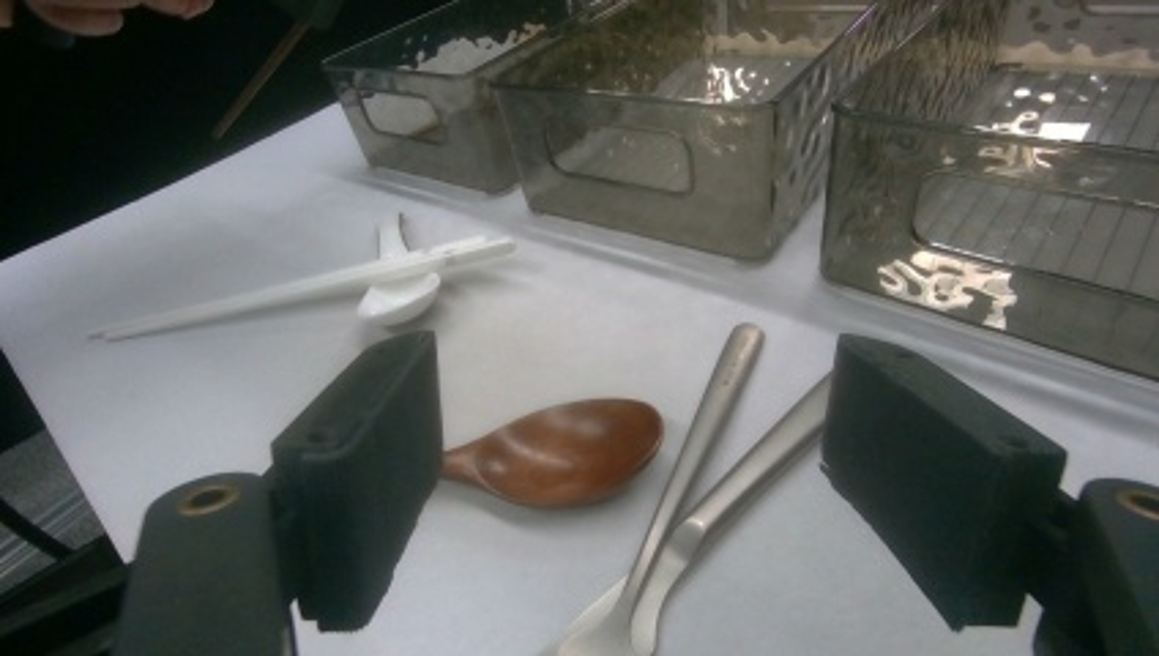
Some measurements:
Query: Give the true size of the wooden spoon along its longest axis. (in mm) No need to be exact. Say it as you would aloud.
Result: Seventy-five millimetres.
Query: Let's figure out how wide the wooden spoon is. (in mm) No need to be exact. Say it as you would aloud.
Result: Thirty-three millimetres.
